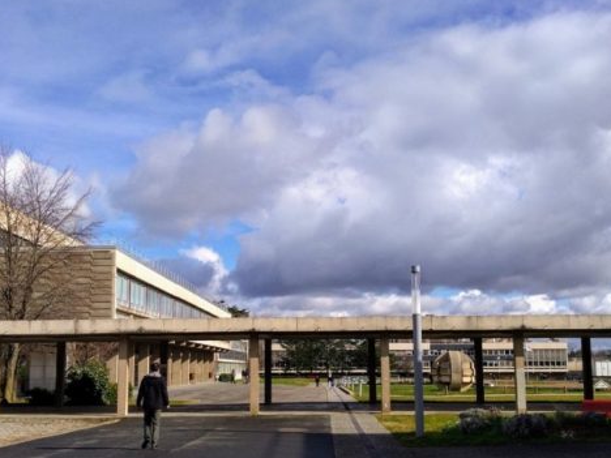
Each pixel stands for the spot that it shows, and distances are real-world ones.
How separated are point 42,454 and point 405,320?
1507cm

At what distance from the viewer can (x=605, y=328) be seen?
29498 millimetres

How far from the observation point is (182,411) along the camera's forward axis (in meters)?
32.3

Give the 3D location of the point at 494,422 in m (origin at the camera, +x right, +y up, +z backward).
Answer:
(4.45, -4.56, -19.67)

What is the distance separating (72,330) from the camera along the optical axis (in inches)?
1160

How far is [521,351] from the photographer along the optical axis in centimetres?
2924

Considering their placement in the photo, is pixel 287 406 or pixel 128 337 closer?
pixel 128 337

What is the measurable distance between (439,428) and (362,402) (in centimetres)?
1889

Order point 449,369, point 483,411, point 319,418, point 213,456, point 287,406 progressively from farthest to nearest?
1. point 449,369
2. point 287,406
3. point 319,418
4. point 483,411
5. point 213,456

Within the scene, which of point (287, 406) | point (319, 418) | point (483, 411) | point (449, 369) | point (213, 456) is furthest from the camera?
point (449, 369)

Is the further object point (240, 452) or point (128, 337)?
point (128, 337)

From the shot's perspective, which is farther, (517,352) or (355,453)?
(517,352)

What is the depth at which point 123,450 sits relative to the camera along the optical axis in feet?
55.6

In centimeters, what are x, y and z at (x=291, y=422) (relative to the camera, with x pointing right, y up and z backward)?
(-42, -594, -2560)

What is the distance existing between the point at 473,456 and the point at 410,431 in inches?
229

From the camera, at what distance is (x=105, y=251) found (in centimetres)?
5063

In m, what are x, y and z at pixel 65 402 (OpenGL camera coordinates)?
(-11.13, -8.07, -38.73)

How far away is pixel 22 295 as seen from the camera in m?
40.6

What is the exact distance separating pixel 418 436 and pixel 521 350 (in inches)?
453

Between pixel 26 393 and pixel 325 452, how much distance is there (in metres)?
35.0

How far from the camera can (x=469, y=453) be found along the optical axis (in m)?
15.9

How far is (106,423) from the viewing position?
2647 centimetres

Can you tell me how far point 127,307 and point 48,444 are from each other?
1390 inches
